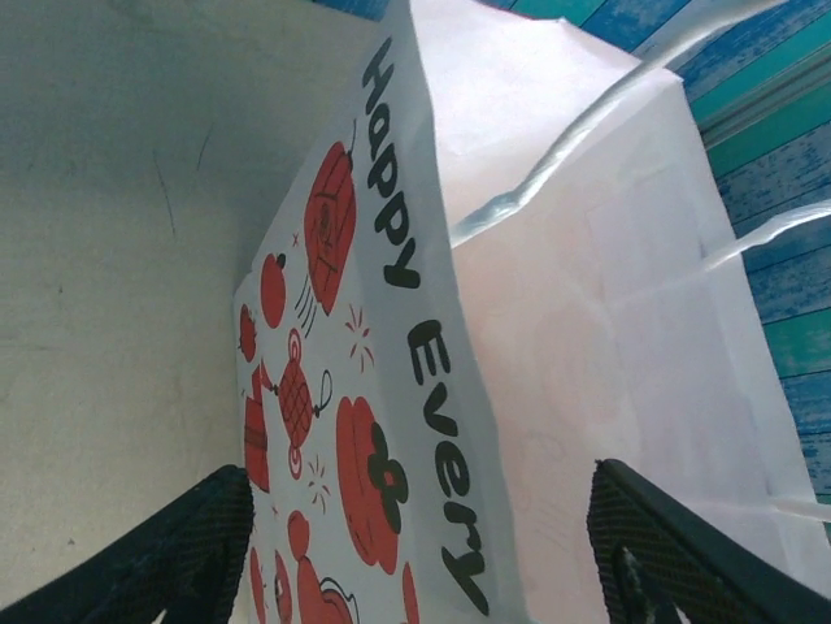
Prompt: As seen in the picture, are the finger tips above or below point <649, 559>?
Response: Above.

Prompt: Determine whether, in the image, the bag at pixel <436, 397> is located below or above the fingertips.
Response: Above.

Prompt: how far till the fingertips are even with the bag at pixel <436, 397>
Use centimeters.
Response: 2.8 cm.

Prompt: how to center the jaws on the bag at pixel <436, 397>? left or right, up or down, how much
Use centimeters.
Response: Right 0.4 cm and up 0.0 cm.

